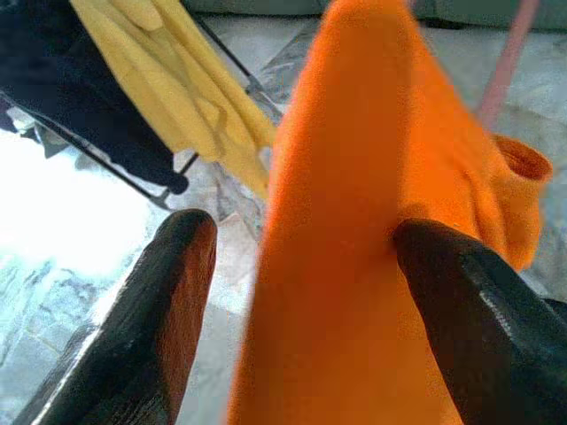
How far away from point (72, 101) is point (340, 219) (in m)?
0.56

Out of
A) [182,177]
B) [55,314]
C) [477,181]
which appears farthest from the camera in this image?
[55,314]

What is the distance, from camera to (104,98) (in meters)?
0.55

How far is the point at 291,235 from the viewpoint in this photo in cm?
8.5

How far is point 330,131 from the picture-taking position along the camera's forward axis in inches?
3.50

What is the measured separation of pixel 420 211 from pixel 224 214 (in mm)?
988

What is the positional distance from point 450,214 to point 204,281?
8.4 centimetres

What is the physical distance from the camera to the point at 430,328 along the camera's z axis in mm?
81

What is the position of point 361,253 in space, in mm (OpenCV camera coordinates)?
(20, 12, 96)

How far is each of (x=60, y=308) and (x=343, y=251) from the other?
4.414 feet

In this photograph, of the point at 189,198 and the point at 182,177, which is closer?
the point at 182,177

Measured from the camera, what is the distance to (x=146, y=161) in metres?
0.64

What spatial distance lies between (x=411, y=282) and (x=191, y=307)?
2.12 inches

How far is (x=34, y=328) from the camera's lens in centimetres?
116.3

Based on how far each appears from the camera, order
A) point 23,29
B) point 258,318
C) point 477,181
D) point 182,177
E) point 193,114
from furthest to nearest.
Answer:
point 182,177 > point 193,114 > point 23,29 > point 477,181 > point 258,318

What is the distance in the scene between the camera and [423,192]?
0.359 ft

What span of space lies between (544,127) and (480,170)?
3.059 ft

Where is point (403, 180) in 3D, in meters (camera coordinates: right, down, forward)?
(0.034, -0.009, 0.103)

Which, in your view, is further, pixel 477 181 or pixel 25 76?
pixel 25 76

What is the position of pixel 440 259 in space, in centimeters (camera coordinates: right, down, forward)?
(3.3, 1.1, 7.7)

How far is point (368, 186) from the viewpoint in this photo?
0.10m

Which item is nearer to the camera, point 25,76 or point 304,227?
point 304,227

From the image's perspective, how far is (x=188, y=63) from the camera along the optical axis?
696 millimetres
